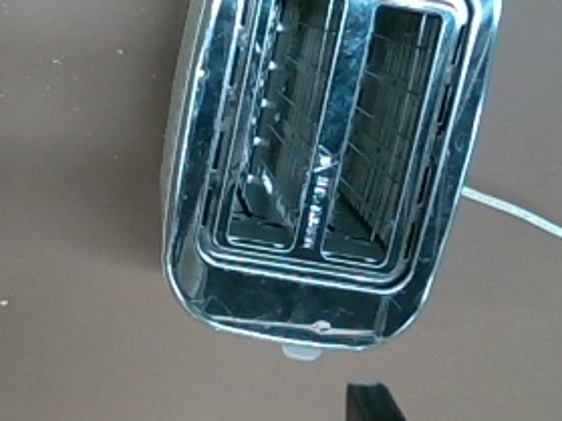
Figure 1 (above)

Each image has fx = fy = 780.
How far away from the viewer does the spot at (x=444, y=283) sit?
The spot at (x=444, y=283) lies at roughly 64.7 centimeters from the camera.
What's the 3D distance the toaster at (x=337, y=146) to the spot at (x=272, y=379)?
The segment joining the toaster at (x=337, y=146) and the spot at (x=272, y=379) has a length of 29.1 centimeters.
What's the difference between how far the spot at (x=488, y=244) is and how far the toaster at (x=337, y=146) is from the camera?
The depth offset of the spot at (x=488, y=244) relative to the toaster at (x=337, y=146) is 22.7 centimeters.
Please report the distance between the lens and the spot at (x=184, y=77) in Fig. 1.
The camera is separated from the spot at (x=184, y=77) in Fig. 1 by 45.7 centimeters.
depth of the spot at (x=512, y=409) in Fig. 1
Relative to the camera, the spot at (x=512, y=409) in Fig. 1 sits at a depth of 68.8 centimeters.
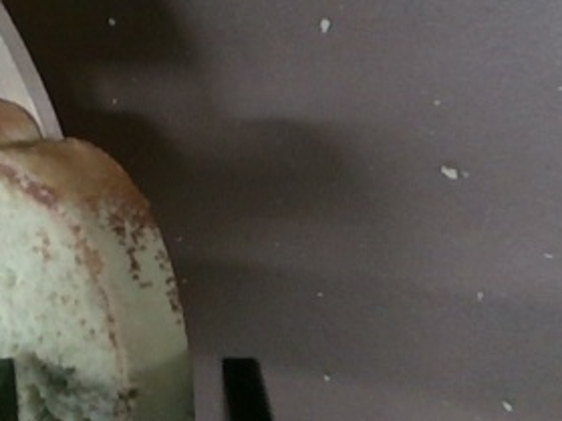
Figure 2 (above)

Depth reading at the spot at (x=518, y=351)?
The distance between the camera and the spot at (x=518, y=351) comes out to 20.1 centimeters.
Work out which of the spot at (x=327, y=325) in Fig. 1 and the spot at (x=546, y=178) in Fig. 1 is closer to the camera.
Of the spot at (x=327, y=325) in Fig. 1 and the spot at (x=546, y=178) in Fig. 1, the one in front from the camera's view is the spot at (x=327, y=325) in Fig. 1.
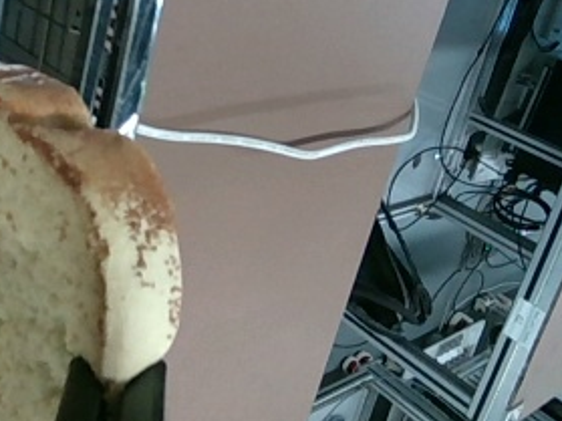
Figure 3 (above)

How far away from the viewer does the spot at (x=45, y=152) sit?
The camera is separated from the spot at (x=45, y=152) by 14.5 centimeters.
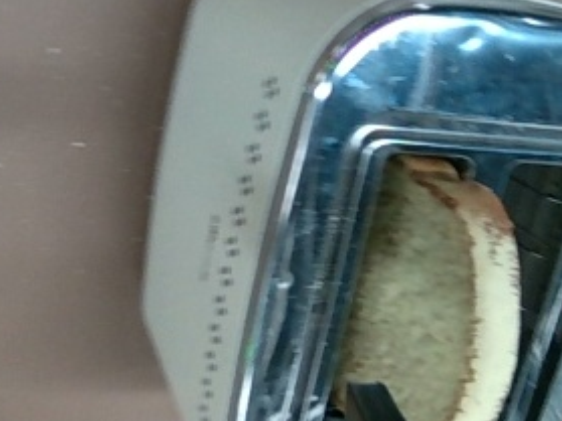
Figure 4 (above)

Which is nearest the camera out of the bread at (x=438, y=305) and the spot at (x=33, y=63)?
Of the bread at (x=438, y=305) and the spot at (x=33, y=63), the lower depth value goes to the bread at (x=438, y=305).
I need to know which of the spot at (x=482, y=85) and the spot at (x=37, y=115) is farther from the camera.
Seen from the camera, of the spot at (x=482, y=85) and the spot at (x=37, y=115) the further one is the spot at (x=37, y=115).
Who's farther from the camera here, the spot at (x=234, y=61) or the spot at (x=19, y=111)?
Seen from the camera, of the spot at (x=234, y=61) and the spot at (x=19, y=111) the further one is the spot at (x=19, y=111).
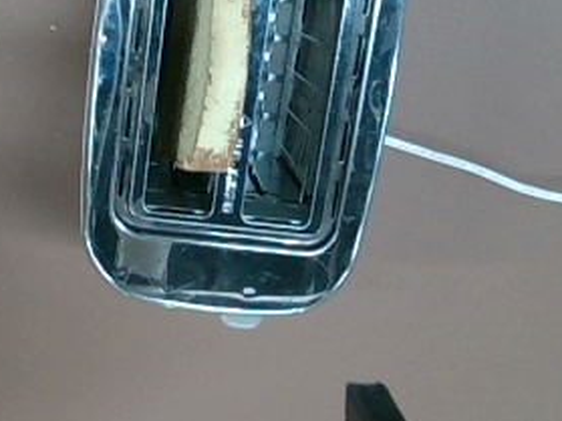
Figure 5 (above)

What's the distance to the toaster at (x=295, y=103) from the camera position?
In camera coordinates, the toaster at (x=295, y=103) has a depth of 46.1 centimeters.
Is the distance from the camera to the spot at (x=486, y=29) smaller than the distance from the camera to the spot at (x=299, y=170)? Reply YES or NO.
NO
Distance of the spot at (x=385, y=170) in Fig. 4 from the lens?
Looking through the camera, the spot at (x=385, y=170) in Fig. 4 is about 29.6 centimeters away.
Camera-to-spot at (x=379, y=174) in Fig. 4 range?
The range from the camera to the spot at (x=379, y=174) in Fig. 4 is 28.0 centimeters.
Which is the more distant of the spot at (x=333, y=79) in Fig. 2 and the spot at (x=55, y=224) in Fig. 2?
Ranking the spot at (x=333, y=79) in Fig. 2 and the spot at (x=55, y=224) in Fig. 2 by depth, the farther comes out as the spot at (x=333, y=79) in Fig. 2.
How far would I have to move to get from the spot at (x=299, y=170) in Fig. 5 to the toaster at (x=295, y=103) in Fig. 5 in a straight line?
The vector from the spot at (x=299, y=170) in Fig. 5 to the toaster at (x=295, y=103) in Fig. 5 has a length of 4.0 centimeters.
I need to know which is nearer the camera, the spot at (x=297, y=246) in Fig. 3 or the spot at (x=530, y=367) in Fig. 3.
Of the spot at (x=297, y=246) in Fig. 3 and the spot at (x=530, y=367) in Fig. 3, nearest the camera position is the spot at (x=297, y=246) in Fig. 3.
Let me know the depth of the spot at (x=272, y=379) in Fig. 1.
From the look of it, the spot at (x=272, y=379) in Fig. 1 is 65.0 centimeters from the camera.
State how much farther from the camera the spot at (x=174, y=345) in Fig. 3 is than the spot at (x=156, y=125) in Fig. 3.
The difference in camera distance, the spot at (x=174, y=345) in Fig. 3 minus the spot at (x=156, y=125) in Fig. 3, is 14.1 centimeters.
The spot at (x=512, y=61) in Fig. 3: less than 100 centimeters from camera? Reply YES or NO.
NO
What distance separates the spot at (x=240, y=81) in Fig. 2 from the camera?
The distance between the lens and the spot at (x=240, y=81) in Fig. 2 is 19.3 centimeters.
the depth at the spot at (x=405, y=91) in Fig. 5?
From the lens, the spot at (x=405, y=91) in Fig. 5 is about 58.8 centimeters away.
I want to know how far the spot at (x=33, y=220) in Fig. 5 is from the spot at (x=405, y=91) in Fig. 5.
The actual distance between the spot at (x=33, y=220) in Fig. 5 and the spot at (x=405, y=91) in Fig. 5 is close to 29.5 centimeters.
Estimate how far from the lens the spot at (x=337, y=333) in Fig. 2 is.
The spot at (x=337, y=333) in Fig. 2 has a depth from the camera of 20.9 centimeters.
